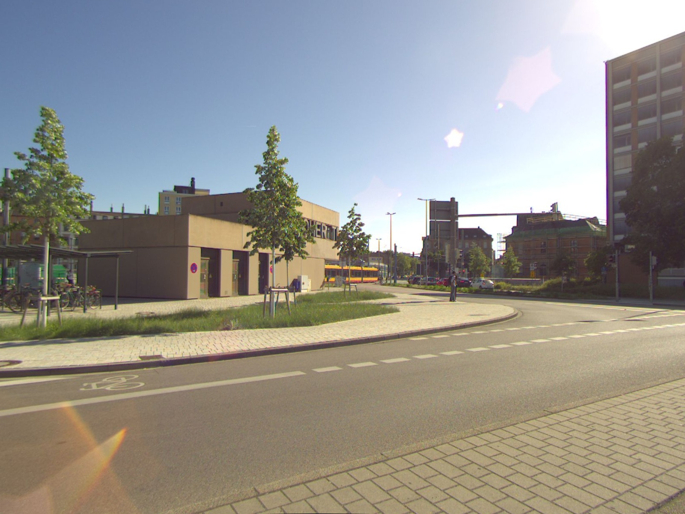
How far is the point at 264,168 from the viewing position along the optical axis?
1336cm

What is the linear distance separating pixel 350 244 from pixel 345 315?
13834 mm

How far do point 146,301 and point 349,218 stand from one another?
12.9 m

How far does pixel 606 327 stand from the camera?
1156cm

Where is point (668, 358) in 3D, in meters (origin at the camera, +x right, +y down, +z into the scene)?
(5.37, 1.61, 7.24)

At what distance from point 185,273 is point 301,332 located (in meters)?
15.1

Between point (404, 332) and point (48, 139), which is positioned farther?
point (48, 139)

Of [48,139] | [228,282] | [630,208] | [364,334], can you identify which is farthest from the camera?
[630,208]

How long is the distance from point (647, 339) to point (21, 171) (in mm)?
15405

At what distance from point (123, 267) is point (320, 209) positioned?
19.3 metres

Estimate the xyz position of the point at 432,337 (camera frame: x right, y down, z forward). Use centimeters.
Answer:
(205, 179, 983)

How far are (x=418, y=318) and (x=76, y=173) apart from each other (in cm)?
1067

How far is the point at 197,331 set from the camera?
1050 cm

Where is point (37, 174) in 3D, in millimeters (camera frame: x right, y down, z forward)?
(-8367, -2183, 11138)

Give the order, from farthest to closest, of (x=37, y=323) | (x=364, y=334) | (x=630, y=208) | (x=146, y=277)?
1. (x=630, y=208)
2. (x=146, y=277)
3. (x=37, y=323)
4. (x=364, y=334)

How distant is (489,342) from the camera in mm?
9070

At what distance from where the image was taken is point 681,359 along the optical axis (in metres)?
7.13

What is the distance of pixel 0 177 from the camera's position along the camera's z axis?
10.6 m

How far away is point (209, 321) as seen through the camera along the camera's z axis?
11.8m

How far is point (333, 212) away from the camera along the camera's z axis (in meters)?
42.4

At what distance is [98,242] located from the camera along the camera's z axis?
2534cm

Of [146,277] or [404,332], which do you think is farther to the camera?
[146,277]

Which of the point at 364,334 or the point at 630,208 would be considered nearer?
the point at 364,334
